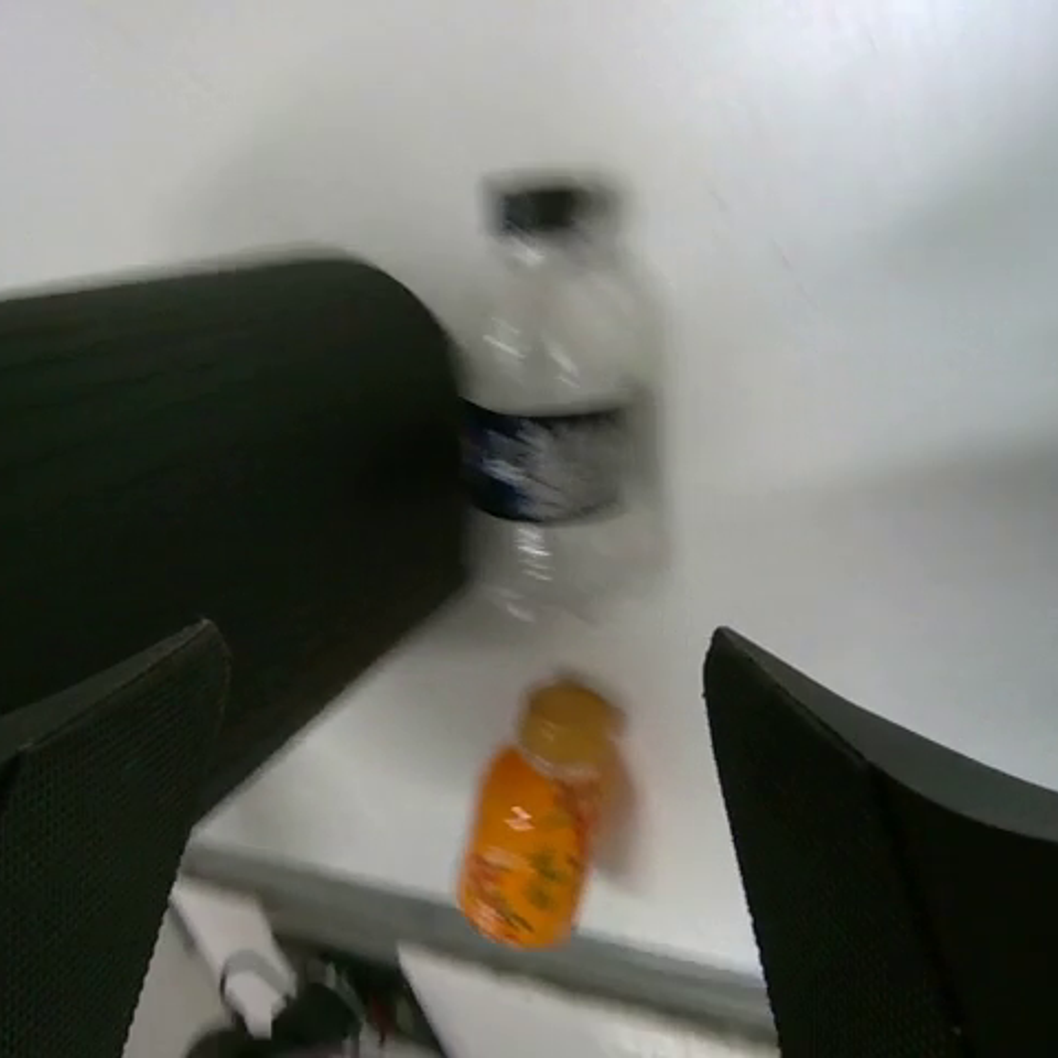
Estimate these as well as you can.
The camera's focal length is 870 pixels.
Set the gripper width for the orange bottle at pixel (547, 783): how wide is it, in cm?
Approx. 5.3 cm.
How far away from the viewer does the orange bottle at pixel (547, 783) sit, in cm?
Approx. 37.6 cm.
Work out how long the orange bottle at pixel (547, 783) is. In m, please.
Approx. 0.124 m.
